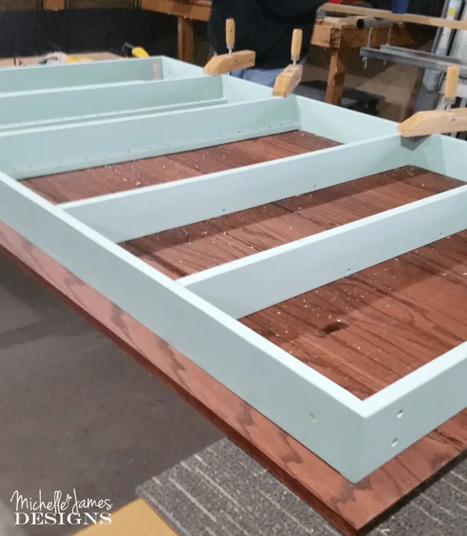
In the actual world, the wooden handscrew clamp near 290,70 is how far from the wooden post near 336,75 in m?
1.36
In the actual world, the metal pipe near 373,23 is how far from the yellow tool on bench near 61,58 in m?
1.47
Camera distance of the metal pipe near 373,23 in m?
4.03
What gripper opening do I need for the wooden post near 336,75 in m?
0.08
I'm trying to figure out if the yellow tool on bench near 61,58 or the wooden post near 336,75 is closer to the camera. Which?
yellow tool on bench
